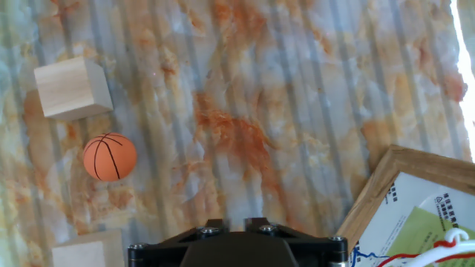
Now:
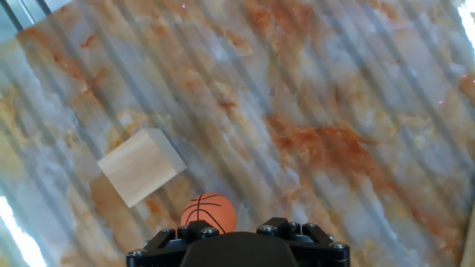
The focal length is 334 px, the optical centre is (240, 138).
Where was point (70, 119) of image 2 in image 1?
[33, 32]
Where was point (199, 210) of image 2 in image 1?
[101, 141]
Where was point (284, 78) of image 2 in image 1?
[223, 67]
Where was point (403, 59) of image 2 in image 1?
[323, 88]
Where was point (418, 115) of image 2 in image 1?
[320, 138]
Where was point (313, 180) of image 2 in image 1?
[215, 160]
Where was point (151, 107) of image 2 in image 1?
[103, 48]
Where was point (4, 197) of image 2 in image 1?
out of view
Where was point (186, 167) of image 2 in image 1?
[112, 109]
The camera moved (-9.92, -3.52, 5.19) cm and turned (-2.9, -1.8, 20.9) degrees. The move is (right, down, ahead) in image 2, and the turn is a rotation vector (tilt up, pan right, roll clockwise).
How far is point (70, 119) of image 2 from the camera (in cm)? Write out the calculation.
In image 1: (33, 32)
Lens distortion: small
Corrected for the turn = (33, 32) rotated by (2.9, 1.8, -20.9) degrees = (18, 95)
Disparity in x = 18 - 70 = -52 px
Pixels from centre = 18 - 240 = -222 px
Depth = (focal length · move right - pixels from centre · move ahead) / disparity = (334 · (-9.92) - (-222) · 5.19) / (-52) = (-3313.28 - (-1152.18)) / (-52) = -2161.1 / (-52) = 41.6 cm
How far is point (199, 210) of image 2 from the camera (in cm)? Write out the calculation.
In image 1: (101, 141)
Lens distortion: small
Corrected for the turn = (101, 141) rotated by (2.9, 1.8, -20.9) degrees = (120, 171)
Disparity in x = 120 - 199 = -79 px
Pixels from centre = 120 - 240 = -120 px
Depth = (focal length · move right - pixels from centre · move ahead) / disparity = (334 · (-9.92) - (-120) · 5.19) / (-79) = (-3313.28 - (-622.8)) / (-79) = -2690.48 / (-79) = 34.1 cm
